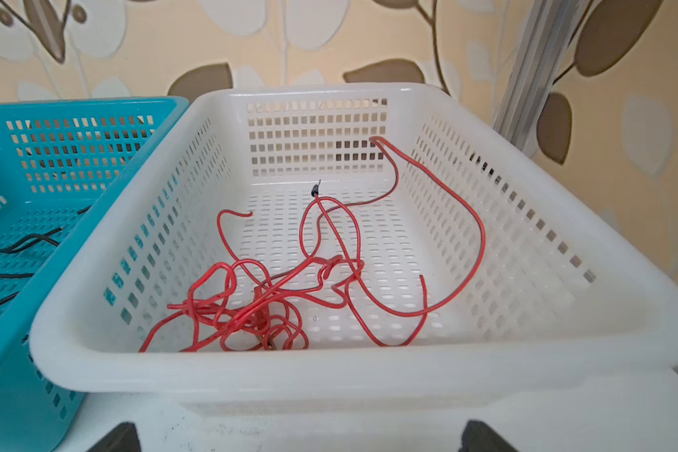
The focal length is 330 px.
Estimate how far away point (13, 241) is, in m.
0.35
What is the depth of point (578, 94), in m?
0.33
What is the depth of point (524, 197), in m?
0.20
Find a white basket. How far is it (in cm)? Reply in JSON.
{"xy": [567, 309], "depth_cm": 16.4}
